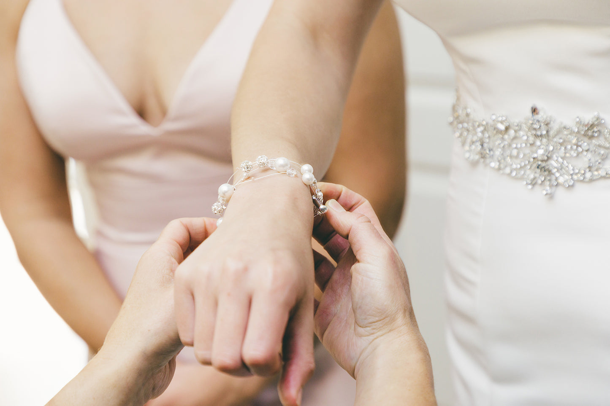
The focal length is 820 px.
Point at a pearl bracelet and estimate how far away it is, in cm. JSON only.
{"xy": [280, 169], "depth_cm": 55.1}
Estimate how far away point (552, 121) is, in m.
0.618
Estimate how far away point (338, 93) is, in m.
0.651
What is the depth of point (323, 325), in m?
0.577
